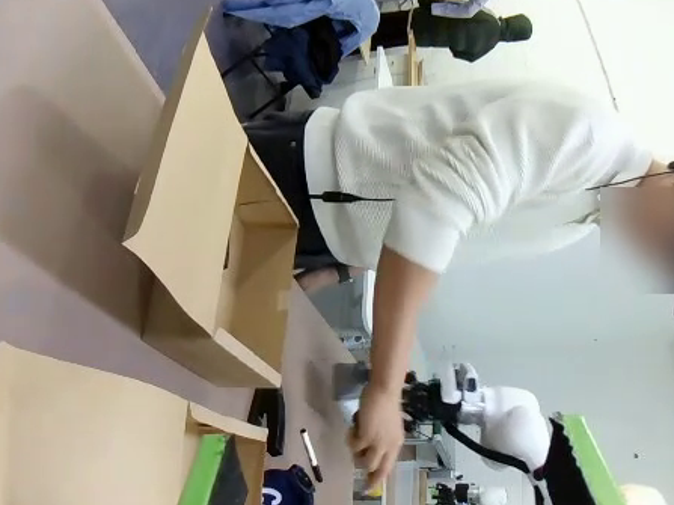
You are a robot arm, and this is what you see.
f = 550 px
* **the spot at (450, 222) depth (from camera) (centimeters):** 82.5
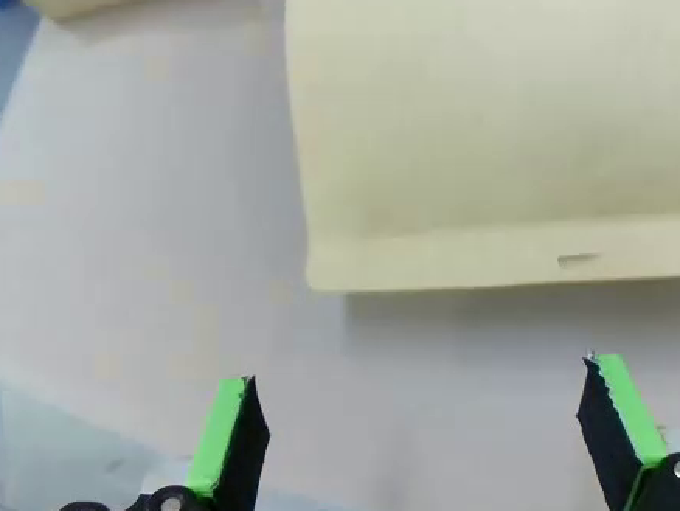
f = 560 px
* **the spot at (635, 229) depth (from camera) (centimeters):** 18.6
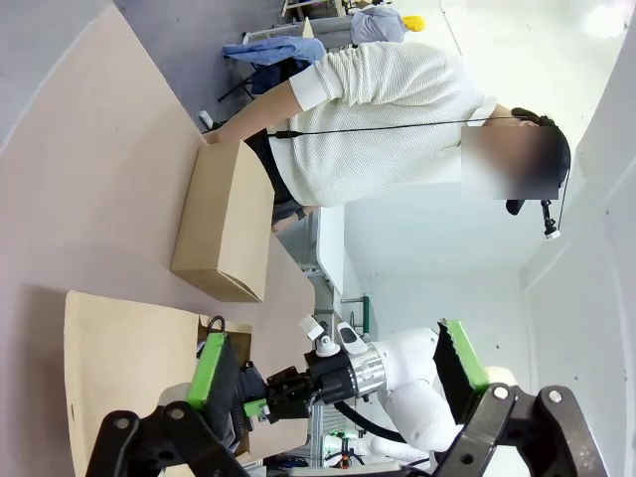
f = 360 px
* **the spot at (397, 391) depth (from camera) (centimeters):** 55.6
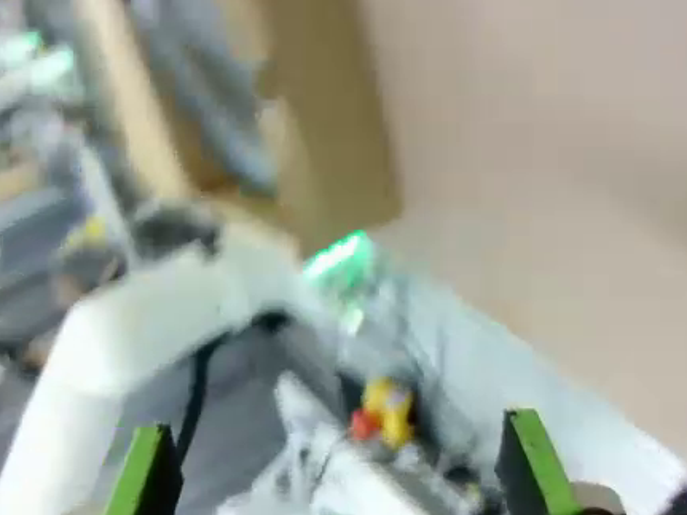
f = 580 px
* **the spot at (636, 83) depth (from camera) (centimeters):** 20.7
